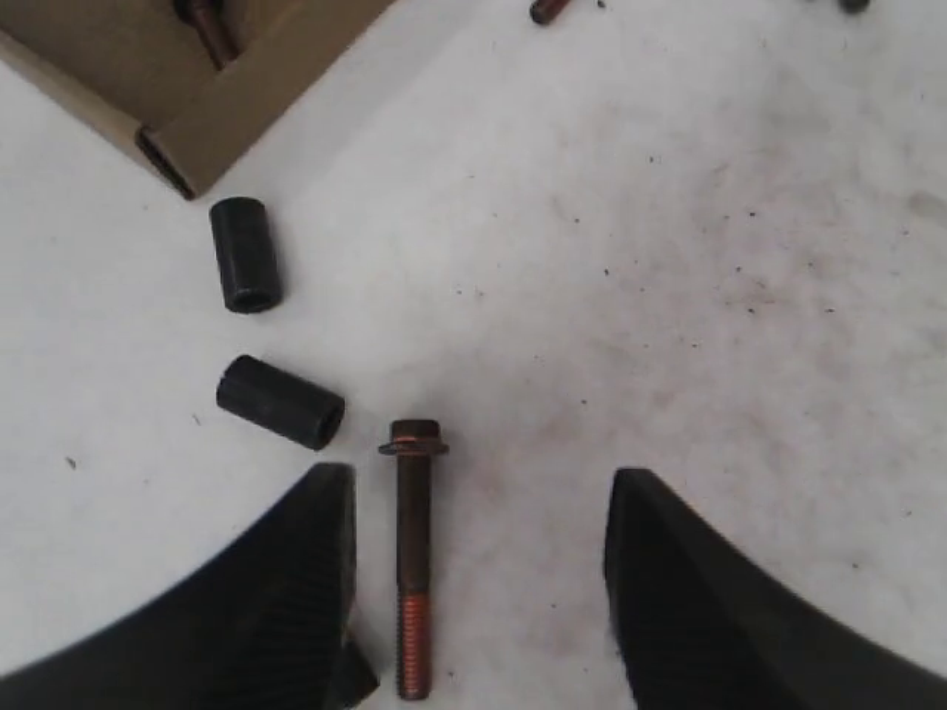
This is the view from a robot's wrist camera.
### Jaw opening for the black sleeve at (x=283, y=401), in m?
0.017 m.

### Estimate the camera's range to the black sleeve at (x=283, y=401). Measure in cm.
21.2 cm.

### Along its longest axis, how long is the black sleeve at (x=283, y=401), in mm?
37 mm.

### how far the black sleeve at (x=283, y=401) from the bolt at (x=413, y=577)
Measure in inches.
2.4 in.

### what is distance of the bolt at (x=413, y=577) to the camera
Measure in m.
0.200 m.

